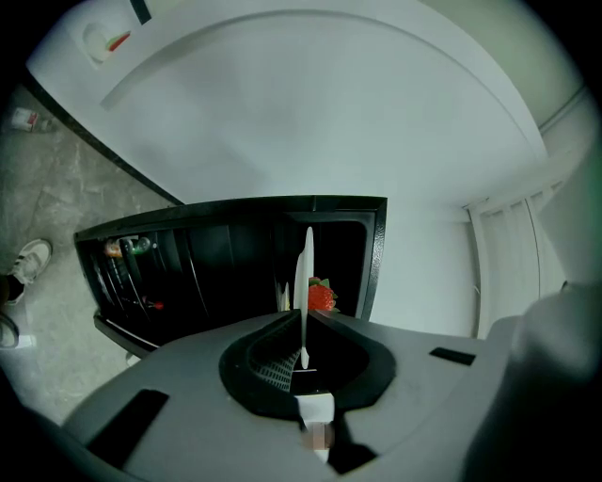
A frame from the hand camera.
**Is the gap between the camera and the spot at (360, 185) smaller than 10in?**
No

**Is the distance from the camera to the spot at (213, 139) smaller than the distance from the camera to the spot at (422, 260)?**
Yes

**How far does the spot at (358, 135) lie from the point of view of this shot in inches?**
17.8

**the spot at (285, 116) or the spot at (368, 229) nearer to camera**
spot at (368, 229)

